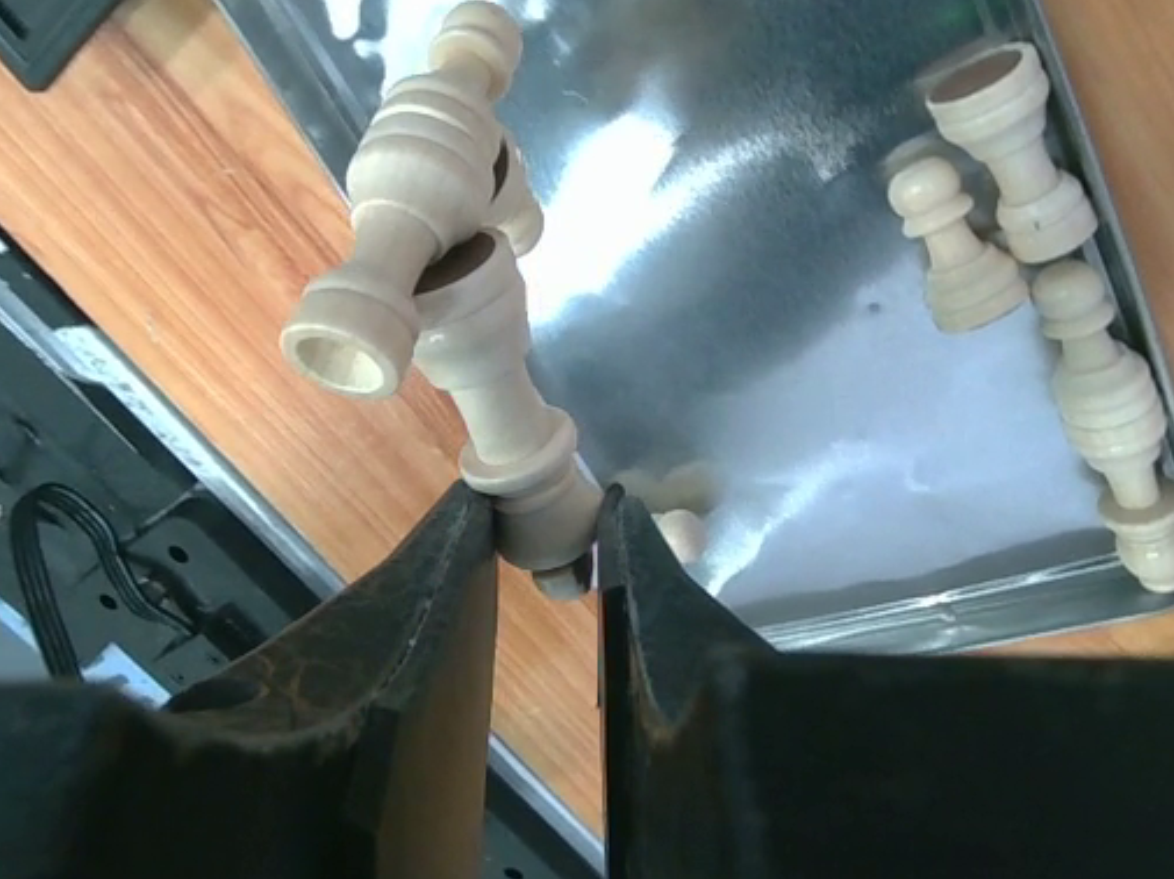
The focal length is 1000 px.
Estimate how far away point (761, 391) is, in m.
0.20
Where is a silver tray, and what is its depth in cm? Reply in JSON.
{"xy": [766, 384], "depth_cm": 20.1}
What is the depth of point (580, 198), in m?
0.19
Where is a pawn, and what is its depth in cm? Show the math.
Location: (977, 289)
Edges: (910, 163), (989, 322)
Apparent size = √((989 − 910)² + (322 − 163)²) = 178 px
Real size ≈ 2.9 cm
Depth = focal length × real size ÷ apparent size = 1000 × 2.9 ÷ 178 = 16.3 cm
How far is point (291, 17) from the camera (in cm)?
18.5
